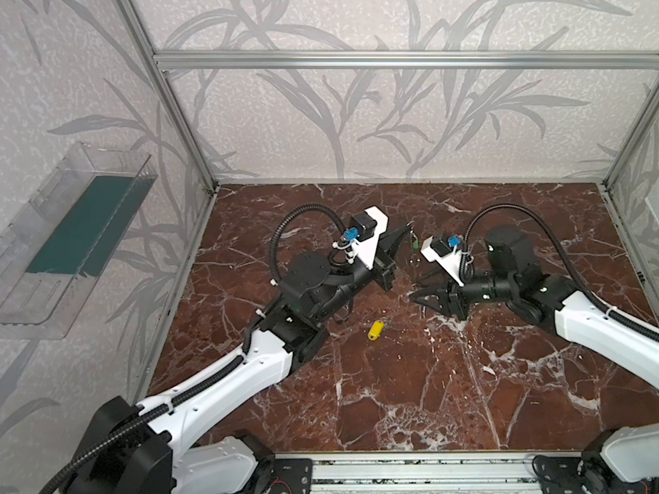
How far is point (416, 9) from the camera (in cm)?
90.2
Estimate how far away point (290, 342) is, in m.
0.57
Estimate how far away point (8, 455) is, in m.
0.63
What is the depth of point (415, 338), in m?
0.93
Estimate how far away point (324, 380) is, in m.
0.88
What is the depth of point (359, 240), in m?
0.59
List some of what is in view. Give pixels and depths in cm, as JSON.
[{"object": "aluminium mounting rail", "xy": [374, 482], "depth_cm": 76.9}]
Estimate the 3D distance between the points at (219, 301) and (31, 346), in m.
0.36
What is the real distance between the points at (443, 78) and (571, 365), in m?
0.72
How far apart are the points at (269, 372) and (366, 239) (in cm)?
21.5
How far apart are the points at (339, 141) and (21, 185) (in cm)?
69.6
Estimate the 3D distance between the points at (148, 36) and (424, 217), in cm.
77.1
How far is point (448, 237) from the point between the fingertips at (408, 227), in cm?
7.0
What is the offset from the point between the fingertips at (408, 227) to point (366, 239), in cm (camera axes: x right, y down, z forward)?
-6.4, 1.5, -10.9
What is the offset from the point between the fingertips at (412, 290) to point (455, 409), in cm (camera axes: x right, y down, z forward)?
8.8, 24.9, 7.1
